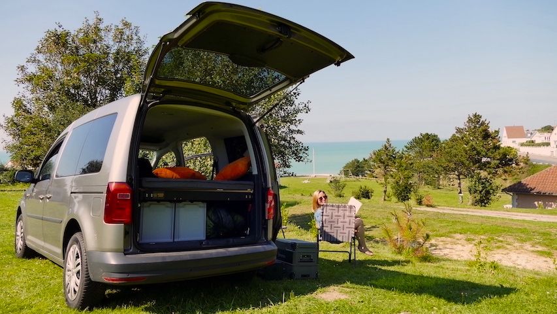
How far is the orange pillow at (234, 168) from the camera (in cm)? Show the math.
Edges: (214, 179), (250, 162)
Physical size ~ 44.6 cm
Apparent size = sqrt((250 - 214)**2 + (179 - 162)**2) = 40 px
Focal length ~ 430 px
Distance = focal length * physical size / apparent size = 430 * 44.6 / 40 = 479.4 cm
